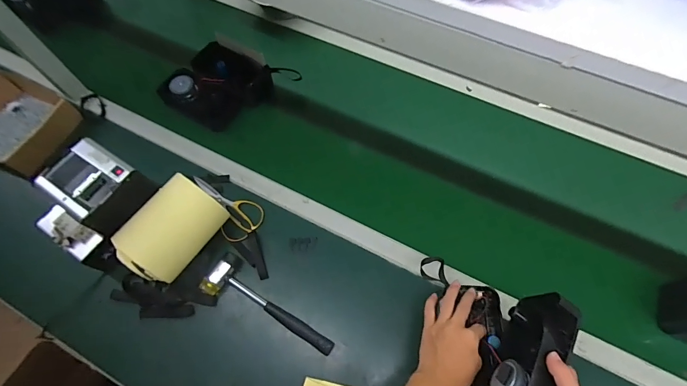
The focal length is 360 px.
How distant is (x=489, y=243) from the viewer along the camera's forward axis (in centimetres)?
65.5

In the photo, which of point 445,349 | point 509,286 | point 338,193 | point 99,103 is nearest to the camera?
point 445,349

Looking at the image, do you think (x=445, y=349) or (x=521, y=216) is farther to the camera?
(x=521, y=216)

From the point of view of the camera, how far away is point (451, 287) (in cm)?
57.5

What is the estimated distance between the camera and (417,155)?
0.744 metres

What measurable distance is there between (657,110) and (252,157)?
68.2 centimetres

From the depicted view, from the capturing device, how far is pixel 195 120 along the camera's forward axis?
0.807m

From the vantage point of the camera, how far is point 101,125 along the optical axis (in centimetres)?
79.3

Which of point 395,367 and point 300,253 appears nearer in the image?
point 395,367

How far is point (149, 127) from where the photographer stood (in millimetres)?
798

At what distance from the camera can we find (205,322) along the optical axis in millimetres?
630

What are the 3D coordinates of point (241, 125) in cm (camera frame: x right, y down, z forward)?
(-23.3, -15.5, 82.1)

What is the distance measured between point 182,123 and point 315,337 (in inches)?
21.52

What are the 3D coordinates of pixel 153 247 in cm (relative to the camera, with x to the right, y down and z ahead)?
(-31.0, 8.9, 58.6)

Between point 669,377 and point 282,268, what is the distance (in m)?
0.661

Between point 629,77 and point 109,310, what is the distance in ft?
2.481

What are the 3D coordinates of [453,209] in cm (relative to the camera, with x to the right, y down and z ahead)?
(20.8, 3.2, 68.2)

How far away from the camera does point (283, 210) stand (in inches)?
28.13

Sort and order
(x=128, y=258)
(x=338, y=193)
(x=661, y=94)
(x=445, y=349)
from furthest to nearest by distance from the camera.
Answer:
(x=338, y=193)
(x=128, y=258)
(x=445, y=349)
(x=661, y=94)

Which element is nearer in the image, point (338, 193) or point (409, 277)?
point (409, 277)

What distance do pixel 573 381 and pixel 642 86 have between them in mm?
346

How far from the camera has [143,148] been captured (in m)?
0.774

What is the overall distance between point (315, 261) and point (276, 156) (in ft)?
0.839
